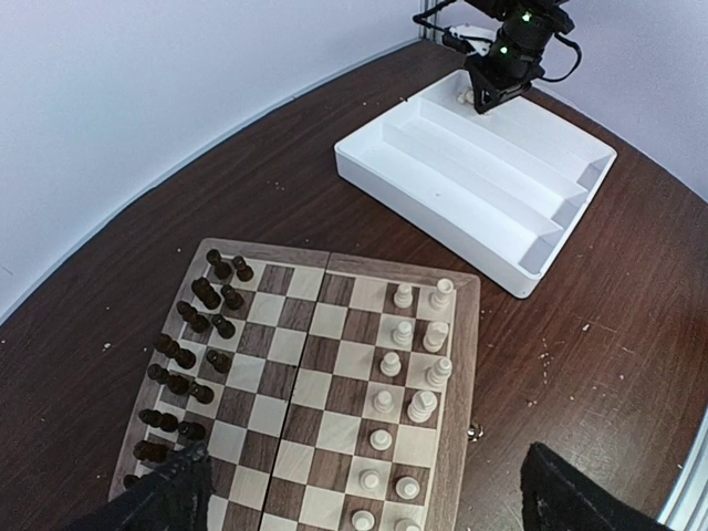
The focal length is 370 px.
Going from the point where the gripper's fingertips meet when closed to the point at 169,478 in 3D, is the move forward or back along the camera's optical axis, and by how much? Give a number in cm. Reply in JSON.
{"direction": "back", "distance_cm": 2.2}

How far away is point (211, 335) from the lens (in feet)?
1.033

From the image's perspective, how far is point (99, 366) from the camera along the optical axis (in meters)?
0.325

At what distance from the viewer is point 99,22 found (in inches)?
11.16

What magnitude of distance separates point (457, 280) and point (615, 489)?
0.827ft

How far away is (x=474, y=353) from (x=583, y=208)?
0.211 metres

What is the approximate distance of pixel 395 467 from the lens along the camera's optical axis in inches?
10.03

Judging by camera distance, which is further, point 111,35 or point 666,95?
point 666,95

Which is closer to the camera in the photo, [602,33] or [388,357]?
[388,357]

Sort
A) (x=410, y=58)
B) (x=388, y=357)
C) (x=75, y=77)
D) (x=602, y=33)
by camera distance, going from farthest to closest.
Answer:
(x=410, y=58)
(x=602, y=33)
(x=75, y=77)
(x=388, y=357)

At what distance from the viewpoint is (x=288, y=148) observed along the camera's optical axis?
476mm

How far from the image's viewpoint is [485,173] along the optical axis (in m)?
0.433

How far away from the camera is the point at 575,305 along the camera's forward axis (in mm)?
342

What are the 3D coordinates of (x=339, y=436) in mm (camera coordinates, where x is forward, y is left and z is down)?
(268, 19, 123)

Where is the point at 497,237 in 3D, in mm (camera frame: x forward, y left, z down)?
(384, -144, -43)

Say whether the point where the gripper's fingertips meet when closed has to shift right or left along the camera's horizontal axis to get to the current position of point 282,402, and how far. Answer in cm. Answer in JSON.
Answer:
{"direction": "left", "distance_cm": 6.7}

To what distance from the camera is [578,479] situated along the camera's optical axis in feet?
0.225

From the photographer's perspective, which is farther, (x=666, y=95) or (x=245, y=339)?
(x=666, y=95)

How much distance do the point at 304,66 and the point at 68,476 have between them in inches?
25.89

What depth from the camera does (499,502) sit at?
25.4cm

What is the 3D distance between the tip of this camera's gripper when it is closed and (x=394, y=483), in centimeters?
18.6

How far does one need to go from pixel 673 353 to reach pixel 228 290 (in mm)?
461

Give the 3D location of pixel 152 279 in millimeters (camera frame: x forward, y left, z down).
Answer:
(379, 242, 3)

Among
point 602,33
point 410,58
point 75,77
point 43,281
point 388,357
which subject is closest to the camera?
point 388,357

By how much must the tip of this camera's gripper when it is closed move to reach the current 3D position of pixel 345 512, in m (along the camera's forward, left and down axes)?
(0.145, 0.015, 0.121)

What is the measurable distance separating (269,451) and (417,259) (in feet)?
0.757

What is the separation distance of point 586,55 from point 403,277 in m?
0.531
